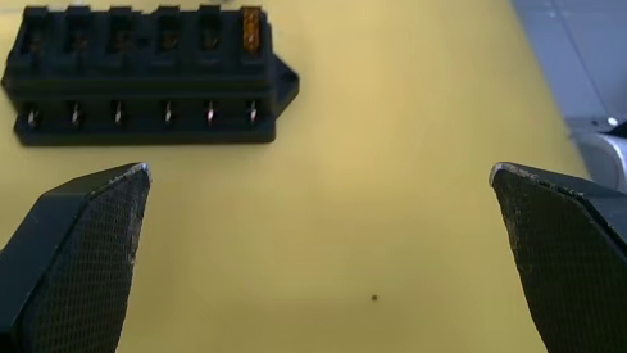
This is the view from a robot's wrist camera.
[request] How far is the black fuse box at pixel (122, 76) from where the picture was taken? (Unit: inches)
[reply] 6.5 in
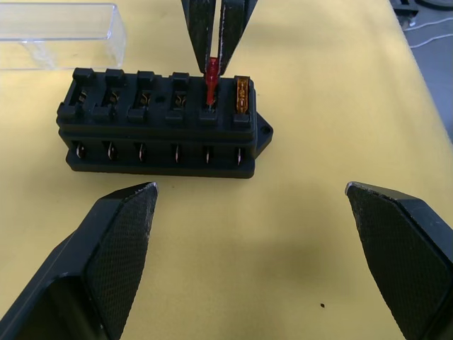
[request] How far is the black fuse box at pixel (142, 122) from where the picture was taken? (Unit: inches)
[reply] 4.9 in
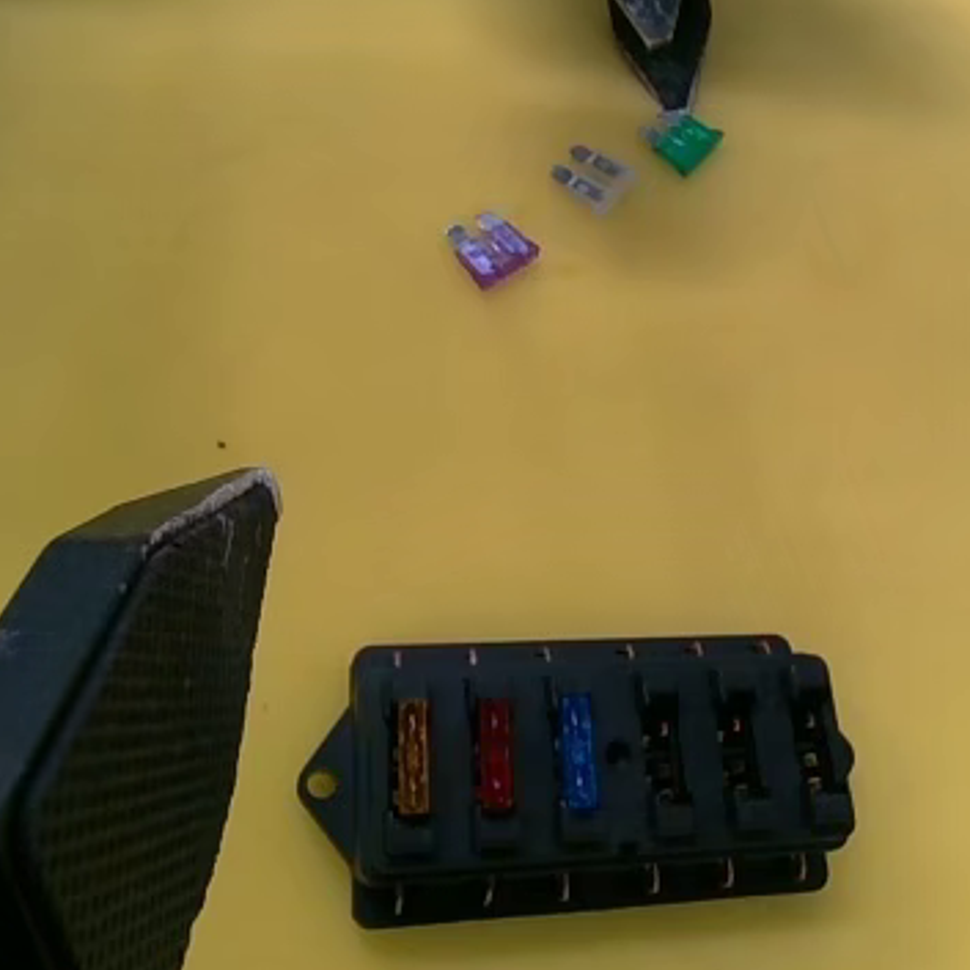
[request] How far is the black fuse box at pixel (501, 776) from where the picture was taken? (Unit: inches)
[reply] 7.5 in
